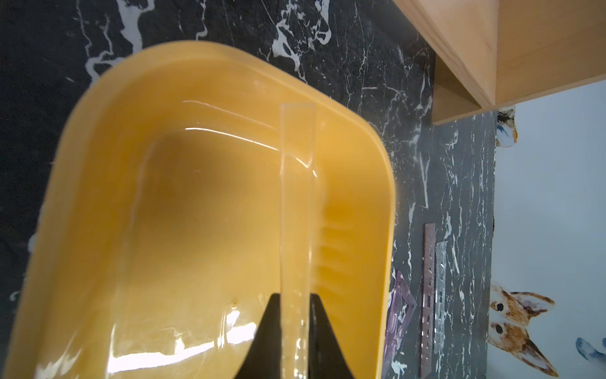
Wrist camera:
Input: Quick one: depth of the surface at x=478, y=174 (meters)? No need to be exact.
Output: 0.44 m
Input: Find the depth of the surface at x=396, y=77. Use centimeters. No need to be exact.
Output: 27 cm
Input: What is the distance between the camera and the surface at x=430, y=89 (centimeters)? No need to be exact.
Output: 32 cm
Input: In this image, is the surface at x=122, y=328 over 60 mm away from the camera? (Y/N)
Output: Y
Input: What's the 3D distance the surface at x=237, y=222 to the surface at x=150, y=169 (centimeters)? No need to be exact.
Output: 6 cm
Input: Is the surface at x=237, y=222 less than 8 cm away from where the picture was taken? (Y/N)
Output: N
